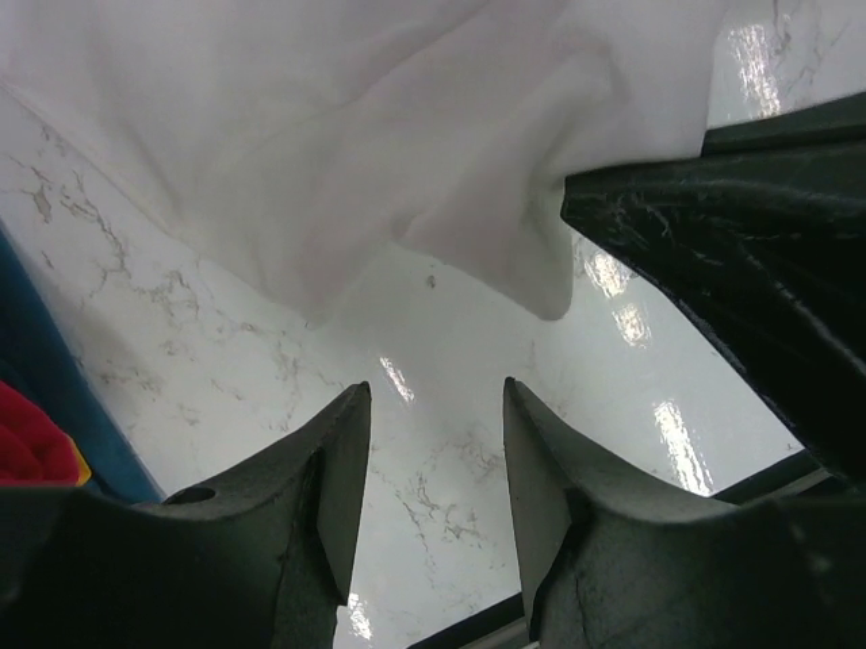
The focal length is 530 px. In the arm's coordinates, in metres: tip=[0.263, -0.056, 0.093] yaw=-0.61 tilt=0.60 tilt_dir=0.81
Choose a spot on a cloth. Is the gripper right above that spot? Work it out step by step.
Cloth: at (292, 135)
Spot straight below the gripper: (418, 314)
Offset right in the picture ≈ -0.046 m
Offset up in the picture ≈ 0.073 m
Picture right, in the arm's axes = (cos(yaw), sin(yaw)) = (cos(-0.61), sin(-0.61)) = (0.820, -0.573)
Picture up, in the arm's axes = (-sin(yaw), cos(yaw)) = (0.573, 0.820)
Move = offset right * picture right + offset up * picture up = -0.046 * (0.820, -0.573) + 0.073 * (0.573, 0.820) = (0.004, 0.086) m
Goal = tip + move = (0.263, -0.056) + (0.004, 0.086) = (0.267, 0.030) m
Length of the move = sqrt(0.004^2 + 0.086^2) = 0.086 m
Lined up (within 0.02 m)? 0.086 >= 0.02, so no
